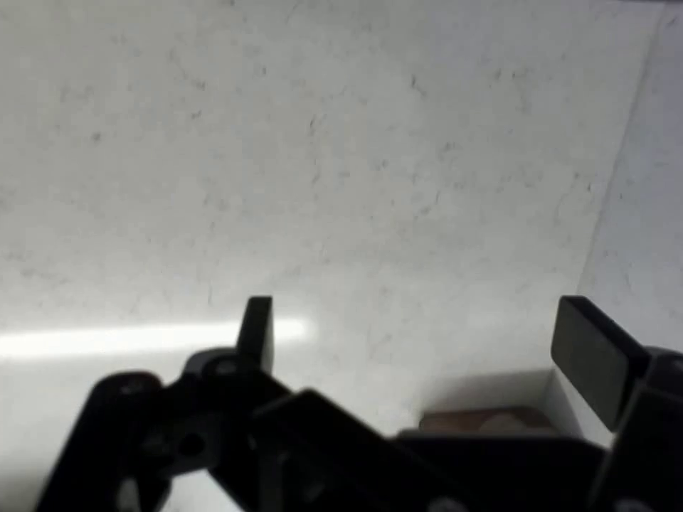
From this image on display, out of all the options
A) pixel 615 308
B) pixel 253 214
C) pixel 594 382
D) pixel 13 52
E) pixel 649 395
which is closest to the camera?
pixel 649 395

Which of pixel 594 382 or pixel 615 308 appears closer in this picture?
pixel 594 382

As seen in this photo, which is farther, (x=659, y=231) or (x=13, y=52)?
(x=659, y=231)

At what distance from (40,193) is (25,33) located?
90mm

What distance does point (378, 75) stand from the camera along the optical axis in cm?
33.2

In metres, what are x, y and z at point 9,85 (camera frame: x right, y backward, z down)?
(-0.185, -0.282, -0.095)

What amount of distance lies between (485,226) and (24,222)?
316 millimetres

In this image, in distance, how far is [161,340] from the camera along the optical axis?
0.375 metres

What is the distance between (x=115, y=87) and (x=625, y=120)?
1.141 ft

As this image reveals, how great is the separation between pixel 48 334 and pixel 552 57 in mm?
390

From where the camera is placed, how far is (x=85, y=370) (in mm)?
370

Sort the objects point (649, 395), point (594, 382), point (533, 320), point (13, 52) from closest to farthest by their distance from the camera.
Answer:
point (649, 395) → point (594, 382) → point (13, 52) → point (533, 320)

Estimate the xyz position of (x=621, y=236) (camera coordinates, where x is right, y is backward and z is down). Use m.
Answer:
(0.205, -0.395, -0.014)

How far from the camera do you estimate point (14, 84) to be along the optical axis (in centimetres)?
28.3

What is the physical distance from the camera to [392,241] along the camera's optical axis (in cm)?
38.5

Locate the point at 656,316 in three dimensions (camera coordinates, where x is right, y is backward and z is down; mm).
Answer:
(214, -369, 41)

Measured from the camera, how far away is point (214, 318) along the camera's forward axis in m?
0.378

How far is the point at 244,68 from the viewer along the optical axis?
31.0 centimetres

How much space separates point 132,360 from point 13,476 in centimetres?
14.2

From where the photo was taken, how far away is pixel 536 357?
18.63 inches

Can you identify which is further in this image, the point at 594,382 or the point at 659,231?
the point at 659,231

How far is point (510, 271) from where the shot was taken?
42.2 cm

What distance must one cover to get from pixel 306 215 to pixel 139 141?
0.386ft
